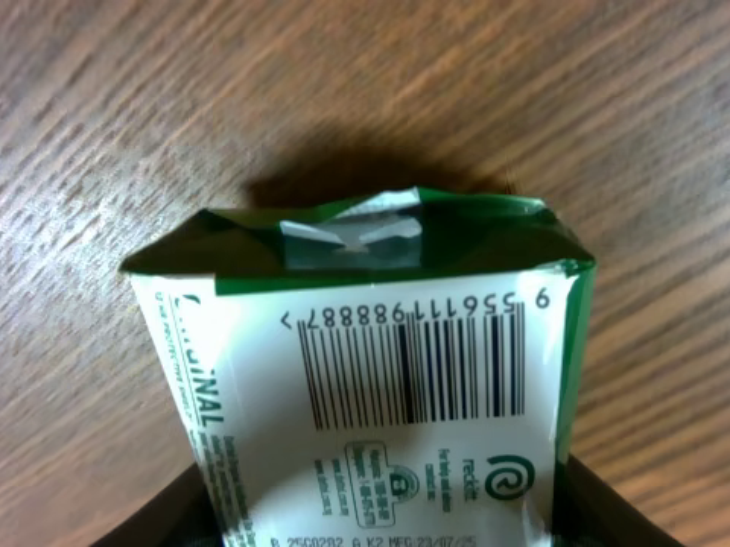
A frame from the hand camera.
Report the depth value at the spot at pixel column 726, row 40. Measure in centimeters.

about 6 cm

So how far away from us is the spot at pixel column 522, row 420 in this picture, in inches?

about 2 in

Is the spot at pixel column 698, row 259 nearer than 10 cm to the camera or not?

yes

